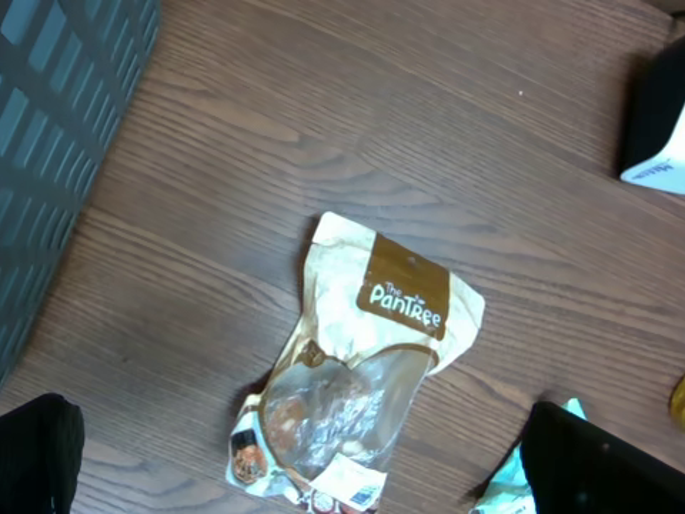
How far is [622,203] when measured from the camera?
441 mm

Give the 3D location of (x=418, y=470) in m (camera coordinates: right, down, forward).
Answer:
(0.062, 0.176, 0.388)

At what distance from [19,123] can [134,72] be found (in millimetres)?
151

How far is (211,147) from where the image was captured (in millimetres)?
363

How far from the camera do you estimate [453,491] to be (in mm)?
394

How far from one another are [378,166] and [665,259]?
27.9cm

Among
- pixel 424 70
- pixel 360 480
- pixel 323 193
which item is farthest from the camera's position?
pixel 424 70

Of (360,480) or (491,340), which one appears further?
(491,340)

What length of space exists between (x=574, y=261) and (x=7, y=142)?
0.426m

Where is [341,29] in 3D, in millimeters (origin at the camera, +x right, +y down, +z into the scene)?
(-1, -192, 392)

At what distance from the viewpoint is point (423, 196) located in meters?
0.400

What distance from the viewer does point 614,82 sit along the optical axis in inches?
17.52

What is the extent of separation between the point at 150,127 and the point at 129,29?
0.096m

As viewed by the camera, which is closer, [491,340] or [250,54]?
[250,54]

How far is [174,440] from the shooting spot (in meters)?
0.347

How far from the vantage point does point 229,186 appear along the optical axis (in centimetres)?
36.5

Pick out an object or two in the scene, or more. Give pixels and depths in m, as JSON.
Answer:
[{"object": "snack bag", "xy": [361, 363], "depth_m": 0.343}]

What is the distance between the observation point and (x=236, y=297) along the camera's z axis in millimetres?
362
